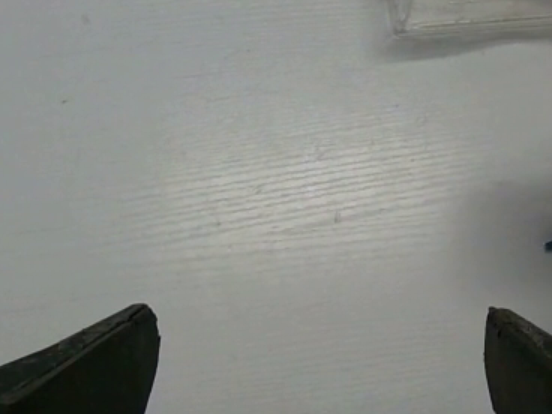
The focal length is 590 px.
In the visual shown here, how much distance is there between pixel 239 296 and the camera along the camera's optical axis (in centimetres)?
33.5

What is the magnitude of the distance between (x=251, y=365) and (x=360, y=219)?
0.341ft

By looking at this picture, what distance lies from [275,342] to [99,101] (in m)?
0.17

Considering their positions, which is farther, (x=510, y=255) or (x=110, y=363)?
(x=510, y=255)

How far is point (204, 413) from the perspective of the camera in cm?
32.3

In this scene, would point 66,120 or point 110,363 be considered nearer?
point 110,363

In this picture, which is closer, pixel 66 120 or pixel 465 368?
pixel 465 368

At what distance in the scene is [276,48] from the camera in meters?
0.36

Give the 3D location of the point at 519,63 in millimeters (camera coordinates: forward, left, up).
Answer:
(358, -151, 89)

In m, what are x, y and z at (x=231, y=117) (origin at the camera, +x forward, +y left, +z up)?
(0.356, 0.025, 0.052)

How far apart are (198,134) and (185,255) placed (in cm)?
7.2

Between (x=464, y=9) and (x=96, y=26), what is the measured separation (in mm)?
223

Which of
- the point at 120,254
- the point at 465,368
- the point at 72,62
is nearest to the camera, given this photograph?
the point at 465,368

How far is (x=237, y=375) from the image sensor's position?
32.6 cm

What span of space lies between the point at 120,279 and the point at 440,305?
18.2cm

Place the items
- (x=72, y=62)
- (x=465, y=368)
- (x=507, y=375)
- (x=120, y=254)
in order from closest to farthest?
(x=507, y=375) < (x=465, y=368) < (x=120, y=254) < (x=72, y=62)

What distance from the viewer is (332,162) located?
34.9 centimetres

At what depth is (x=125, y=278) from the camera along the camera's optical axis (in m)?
0.34

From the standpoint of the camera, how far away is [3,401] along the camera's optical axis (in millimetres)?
88

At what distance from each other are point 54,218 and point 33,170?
1.21 inches

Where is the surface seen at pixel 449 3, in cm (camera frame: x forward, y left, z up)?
(36.7, -10.8, 12.6)

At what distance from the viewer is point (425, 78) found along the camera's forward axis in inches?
14.09

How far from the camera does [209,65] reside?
363 millimetres
